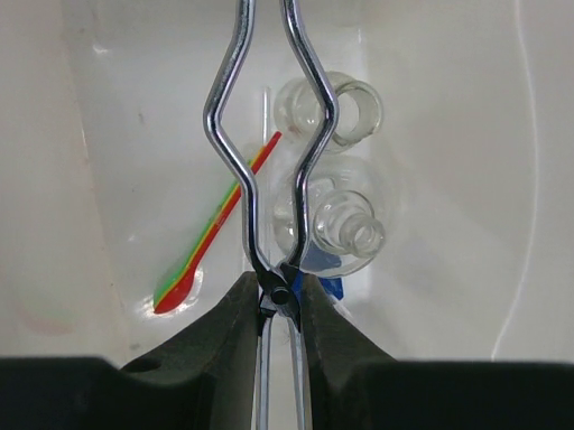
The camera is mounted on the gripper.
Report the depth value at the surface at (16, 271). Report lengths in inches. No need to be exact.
11
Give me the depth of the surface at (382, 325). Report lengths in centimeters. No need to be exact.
35
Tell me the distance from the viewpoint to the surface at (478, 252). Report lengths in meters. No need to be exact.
0.22
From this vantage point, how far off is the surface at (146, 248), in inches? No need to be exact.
11
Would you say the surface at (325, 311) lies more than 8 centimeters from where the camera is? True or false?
true
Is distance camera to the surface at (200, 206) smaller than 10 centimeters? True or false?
false
